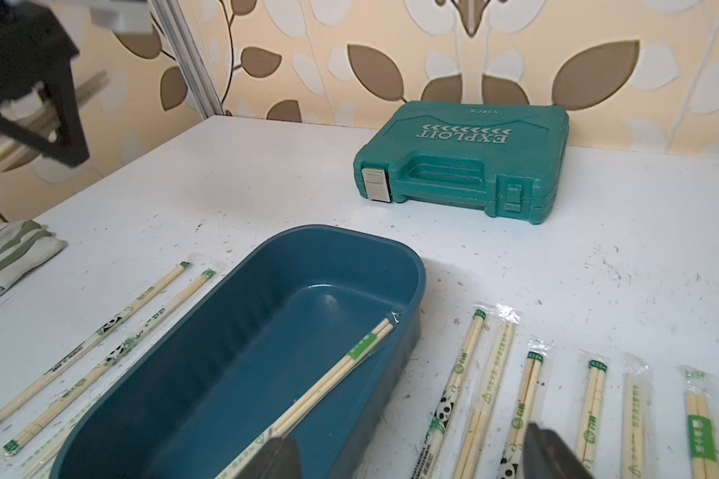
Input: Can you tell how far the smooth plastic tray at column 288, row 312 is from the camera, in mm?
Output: 369 millimeters
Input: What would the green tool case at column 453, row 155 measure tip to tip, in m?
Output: 0.237 meters
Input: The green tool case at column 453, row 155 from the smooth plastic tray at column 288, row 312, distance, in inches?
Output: 9.8 inches
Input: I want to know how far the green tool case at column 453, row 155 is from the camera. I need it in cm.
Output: 45.2 centimeters
